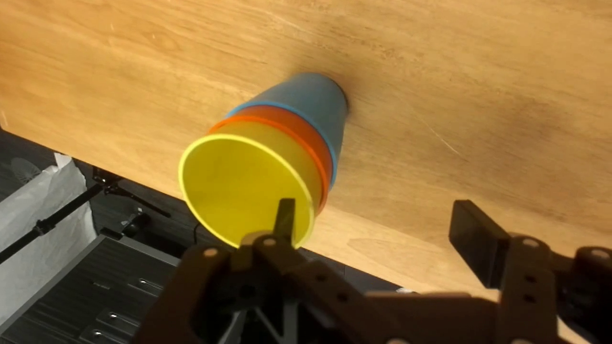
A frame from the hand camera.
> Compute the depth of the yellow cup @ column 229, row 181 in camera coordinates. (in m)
0.216 metres
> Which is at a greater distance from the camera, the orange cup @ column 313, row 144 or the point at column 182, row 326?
the orange cup @ column 313, row 144
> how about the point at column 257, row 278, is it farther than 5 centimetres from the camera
yes
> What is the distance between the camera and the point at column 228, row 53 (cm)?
27.4 centimetres
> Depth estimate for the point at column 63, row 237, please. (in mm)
1631 millimetres
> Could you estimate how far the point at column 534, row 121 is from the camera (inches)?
9.3 inches
